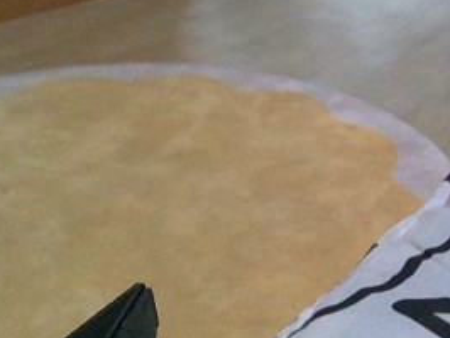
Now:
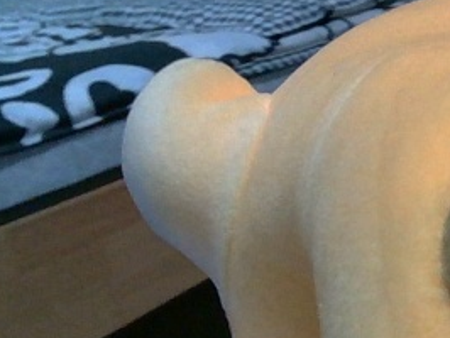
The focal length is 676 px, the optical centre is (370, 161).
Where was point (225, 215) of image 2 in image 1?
moved
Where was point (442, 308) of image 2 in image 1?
moved
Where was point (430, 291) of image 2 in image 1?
moved
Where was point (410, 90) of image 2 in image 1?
moved
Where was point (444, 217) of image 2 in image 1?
moved
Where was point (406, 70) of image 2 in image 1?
moved
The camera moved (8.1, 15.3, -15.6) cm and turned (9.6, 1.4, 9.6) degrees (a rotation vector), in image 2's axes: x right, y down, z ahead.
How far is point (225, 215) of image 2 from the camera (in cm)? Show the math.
Match in image 1: it moved, so can't triangulate
Depth ≈ 13.5 cm
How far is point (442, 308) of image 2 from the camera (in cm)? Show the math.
Match in image 1: it moved, so can't triangulate
Depth ≈ 6.3 cm
